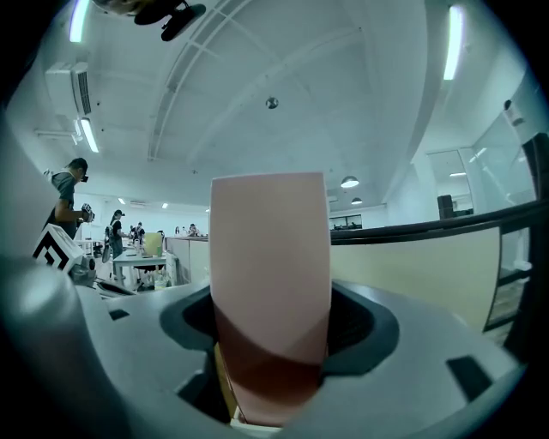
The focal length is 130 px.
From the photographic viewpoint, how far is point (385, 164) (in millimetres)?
2730

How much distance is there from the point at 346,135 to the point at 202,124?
354.4cm

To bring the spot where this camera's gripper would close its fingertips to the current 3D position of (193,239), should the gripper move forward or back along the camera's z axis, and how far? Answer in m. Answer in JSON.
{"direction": "forward", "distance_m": 0.889}

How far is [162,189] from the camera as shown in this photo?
3.457m

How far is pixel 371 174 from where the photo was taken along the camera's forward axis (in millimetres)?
4225

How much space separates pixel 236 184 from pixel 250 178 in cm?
1.1

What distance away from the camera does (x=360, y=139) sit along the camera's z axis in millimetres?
2779

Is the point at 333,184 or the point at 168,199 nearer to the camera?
the point at 168,199

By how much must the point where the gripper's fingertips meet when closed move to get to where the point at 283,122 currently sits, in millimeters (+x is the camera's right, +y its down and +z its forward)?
(179, -2231, 2456)

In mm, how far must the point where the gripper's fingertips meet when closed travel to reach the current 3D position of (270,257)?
36

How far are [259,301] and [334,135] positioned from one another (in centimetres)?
378.2

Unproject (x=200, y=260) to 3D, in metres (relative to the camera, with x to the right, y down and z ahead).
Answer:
(-0.579, 0.329, 0.882)

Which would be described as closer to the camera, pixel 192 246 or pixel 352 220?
pixel 192 246

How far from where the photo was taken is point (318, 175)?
0.086 m

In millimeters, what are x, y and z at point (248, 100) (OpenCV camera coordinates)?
(-529, -2235, 1948)

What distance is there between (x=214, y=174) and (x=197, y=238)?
4138 millimetres

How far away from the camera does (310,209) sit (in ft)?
0.277

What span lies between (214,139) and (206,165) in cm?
129.9

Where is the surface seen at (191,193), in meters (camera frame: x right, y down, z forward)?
(-3.034, -0.867, 4.141)

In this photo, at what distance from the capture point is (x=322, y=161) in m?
3.910

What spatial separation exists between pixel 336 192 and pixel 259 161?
3.675m

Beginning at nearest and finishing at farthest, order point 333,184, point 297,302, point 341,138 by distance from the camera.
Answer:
point 297,302, point 341,138, point 333,184

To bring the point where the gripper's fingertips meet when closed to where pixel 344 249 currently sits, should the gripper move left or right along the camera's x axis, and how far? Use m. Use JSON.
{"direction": "right", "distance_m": 0.196}

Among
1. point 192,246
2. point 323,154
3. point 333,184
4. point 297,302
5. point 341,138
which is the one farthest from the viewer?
point 333,184

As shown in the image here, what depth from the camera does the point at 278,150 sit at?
3.507 m

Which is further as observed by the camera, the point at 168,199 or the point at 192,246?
the point at 168,199

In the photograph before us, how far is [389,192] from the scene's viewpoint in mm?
3437
